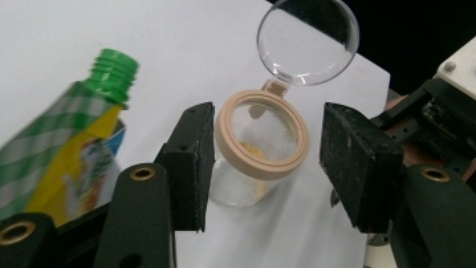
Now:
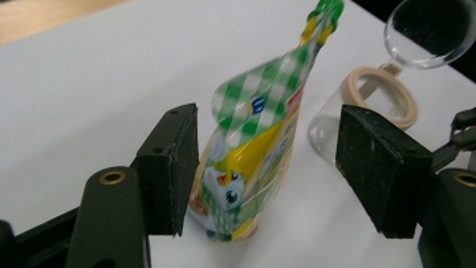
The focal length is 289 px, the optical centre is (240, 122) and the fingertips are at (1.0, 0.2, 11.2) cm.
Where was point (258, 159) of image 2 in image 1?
out of view
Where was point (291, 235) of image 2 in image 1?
out of view
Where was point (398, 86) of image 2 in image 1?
[286, 109]
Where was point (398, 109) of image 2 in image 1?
[290, 135]
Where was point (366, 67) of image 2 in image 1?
[248, 90]
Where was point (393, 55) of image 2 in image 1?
[273, 72]
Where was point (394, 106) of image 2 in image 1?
[286, 131]
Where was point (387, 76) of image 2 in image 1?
[273, 97]
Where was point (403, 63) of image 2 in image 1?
[288, 78]
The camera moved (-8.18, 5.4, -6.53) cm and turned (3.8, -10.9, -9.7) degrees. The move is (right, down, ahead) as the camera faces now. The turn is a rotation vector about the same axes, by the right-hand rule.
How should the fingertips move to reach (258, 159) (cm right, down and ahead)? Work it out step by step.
In image 1: out of view, so can't triangulate
Depth ≈ 18.1 cm
Right of the camera = (x - centre x) × depth / focal length = (258 - 240) × 18.1 / 289 = 1.1 cm
Down from the camera = (y - centre y) × depth / focal length = (159 - 122) × 18.1 / 289 = 2.3 cm
Offset = (right, down, depth) - fingertips = (1.1, 2.3, 18.1) - (1.0, 0.2, 11.2) = (0.1, 2.1, 6.9) cm
If I closed now, would that point be between the fingertips? no
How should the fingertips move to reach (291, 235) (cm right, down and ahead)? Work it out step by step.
In image 1: out of view, so can't triangulate
Depth ≈ 28.0 cm
Right of the camera = (x - centre x) × depth / focal length = (291 - 240) × 28.0 / 289 = 4.9 cm
Down from the camera = (y - centre y) × depth / focal length = (235 - 122) × 28.0 / 289 = 10.9 cm
Offset = (right, down, depth) - fingertips = (4.9, 10.9, 28.0) - (1.0, 0.2, 11.2) = (3.9, 10.7, 16.8) cm
If I closed now, would that point be between the fingertips? no
